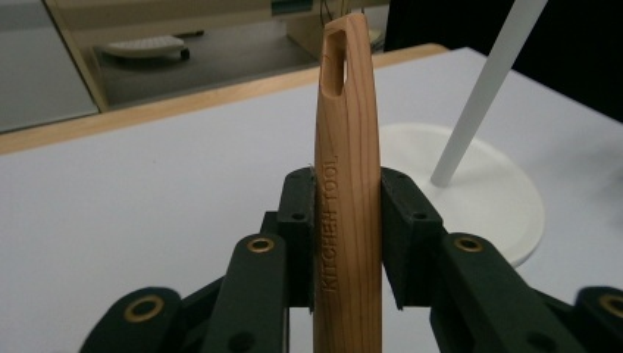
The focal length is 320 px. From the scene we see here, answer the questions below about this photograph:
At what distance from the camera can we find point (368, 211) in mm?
90

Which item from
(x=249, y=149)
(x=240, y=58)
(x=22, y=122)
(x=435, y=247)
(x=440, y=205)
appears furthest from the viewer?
(x=240, y=58)

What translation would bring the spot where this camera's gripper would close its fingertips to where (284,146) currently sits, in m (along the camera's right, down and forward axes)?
(-0.041, -0.041, 0.260)

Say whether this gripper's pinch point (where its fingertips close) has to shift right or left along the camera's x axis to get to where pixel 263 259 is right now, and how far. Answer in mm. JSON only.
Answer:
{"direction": "left", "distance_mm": 20}

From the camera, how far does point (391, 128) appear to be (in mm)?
392

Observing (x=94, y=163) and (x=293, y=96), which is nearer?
(x=94, y=163)

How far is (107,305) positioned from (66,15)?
121.3 centimetres

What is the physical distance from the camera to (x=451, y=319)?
6.7 centimetres

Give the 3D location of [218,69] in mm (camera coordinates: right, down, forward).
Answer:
(-478, -552, 1653)

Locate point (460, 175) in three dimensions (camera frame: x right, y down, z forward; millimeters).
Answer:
(166, 0, 349)

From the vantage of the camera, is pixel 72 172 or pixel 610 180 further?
pixel 610 180

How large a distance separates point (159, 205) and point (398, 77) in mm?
406

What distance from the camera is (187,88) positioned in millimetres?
1511

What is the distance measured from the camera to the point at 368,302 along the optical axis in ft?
0.292

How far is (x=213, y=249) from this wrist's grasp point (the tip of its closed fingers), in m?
0.189

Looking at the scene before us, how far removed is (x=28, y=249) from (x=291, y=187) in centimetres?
28.6

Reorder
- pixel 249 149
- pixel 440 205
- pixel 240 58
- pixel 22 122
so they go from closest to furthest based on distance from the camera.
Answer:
pixel 440 205, pixel 249 149, pixel 22 122, pixel 240 58

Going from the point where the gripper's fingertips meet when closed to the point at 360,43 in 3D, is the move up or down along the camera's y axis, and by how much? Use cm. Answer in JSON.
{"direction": "up", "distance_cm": 4.6}

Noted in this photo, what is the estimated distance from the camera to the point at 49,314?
22.3cm

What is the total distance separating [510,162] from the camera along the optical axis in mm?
365

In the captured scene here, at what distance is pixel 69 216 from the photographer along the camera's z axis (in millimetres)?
283

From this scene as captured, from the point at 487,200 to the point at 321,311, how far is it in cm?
29.3

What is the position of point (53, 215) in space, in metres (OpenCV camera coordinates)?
(-0.230, 0.036, 0.283)

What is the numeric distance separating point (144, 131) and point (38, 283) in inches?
7.58

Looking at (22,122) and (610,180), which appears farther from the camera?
(22,122)

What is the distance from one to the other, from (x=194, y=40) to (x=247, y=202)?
1.881 meters

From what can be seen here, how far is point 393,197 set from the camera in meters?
0.085
